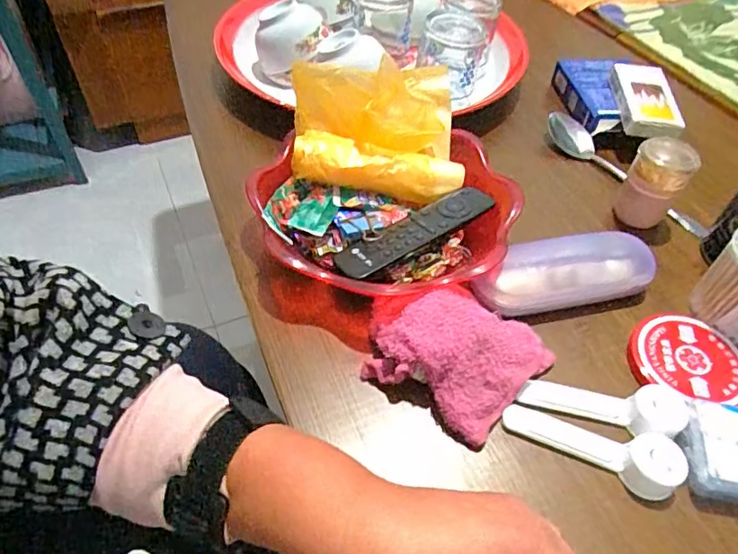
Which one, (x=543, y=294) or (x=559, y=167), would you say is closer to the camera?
(x=543, y=294)

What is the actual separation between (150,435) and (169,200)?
109.9 centimetres

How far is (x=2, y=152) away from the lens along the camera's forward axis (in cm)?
123.3

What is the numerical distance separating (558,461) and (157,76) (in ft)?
4.071

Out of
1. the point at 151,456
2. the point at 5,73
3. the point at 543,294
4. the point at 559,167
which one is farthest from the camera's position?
the point at 5,73

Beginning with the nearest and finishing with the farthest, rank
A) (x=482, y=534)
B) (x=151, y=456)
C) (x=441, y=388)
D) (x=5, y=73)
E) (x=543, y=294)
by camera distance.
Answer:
(x=482, y=534)
(x=151, y=456)
(x=441, y=388)
(x=543, y=294)
(x=5, y=73)

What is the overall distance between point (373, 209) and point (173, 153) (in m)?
1.015

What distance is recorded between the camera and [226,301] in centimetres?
139.3

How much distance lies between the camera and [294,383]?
1.219 ft

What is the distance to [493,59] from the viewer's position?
2.054ft

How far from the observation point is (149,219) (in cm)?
127.0

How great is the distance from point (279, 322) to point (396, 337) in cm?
10.1

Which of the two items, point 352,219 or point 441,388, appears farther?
point 352,219

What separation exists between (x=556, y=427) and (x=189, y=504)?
0.760 feet

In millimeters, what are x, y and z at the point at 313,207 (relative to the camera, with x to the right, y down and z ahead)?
(-46, -58, 435)

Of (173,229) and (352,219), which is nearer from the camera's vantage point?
(352,219)

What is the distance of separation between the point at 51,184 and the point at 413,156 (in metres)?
1.124

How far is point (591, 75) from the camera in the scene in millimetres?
604

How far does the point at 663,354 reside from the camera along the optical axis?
38.3 cm

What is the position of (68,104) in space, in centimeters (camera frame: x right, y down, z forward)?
(-72.9, -41.8, 127.6)

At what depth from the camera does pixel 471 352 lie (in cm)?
34.5

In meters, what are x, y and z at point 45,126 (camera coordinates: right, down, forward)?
(-0.787, -0.366, 1.277)

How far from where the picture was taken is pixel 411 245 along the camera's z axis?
0.408 meters
